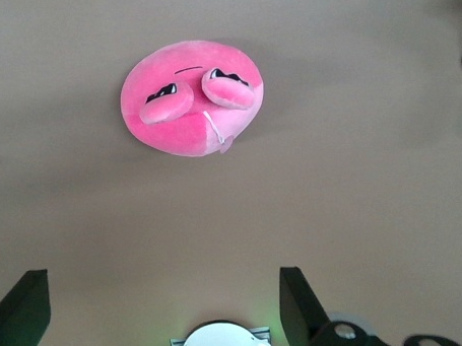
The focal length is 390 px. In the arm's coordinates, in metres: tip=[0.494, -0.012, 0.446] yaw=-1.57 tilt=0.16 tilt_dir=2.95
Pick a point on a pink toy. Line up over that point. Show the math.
Pink toy: pixel (190, 96)
Spot straight below the gripper: (185, 116)
Gap right in the image ≈ 0.006 m
Gap up in the image ≈ 0.029 m
Image right, in the arm's axes = (cos(yaw), sin(yaw)) = (cos(-1.57), sin(-1.57)) = (0.001, -1.000)
Image up, in the arm's axes = (-sin(yaw), cos(yaw)) = (1.000, 0.001)
Move = gap right × image right + gap up × image up = 0.006 × (0.001, -1.000) + 0.029 × (1.000, 0.001) = (0.029, -0.006) m
Target = tip + move = (0.494, -0.012) + (0.029, -0.006) = (0.523, -0.018) m
Length of the move = √(0.029² + (-0.006)²) = 0.030 m
Already lined up (within 0.02 m)? 0.030 ≥ 0.02, so no
